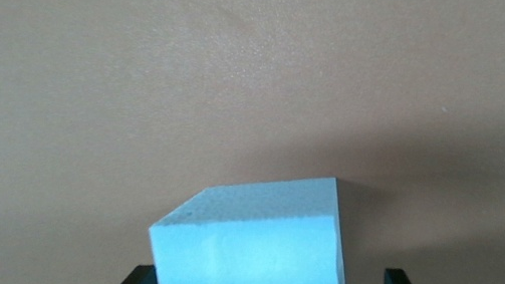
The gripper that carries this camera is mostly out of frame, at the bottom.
Q1. For the fingertips to meet the block, what sideways, vertical and forward/back shift is required, in cm?
A1. You'd move 0.4 cm to the left, 2.7 cm up and 4.7 cm back.

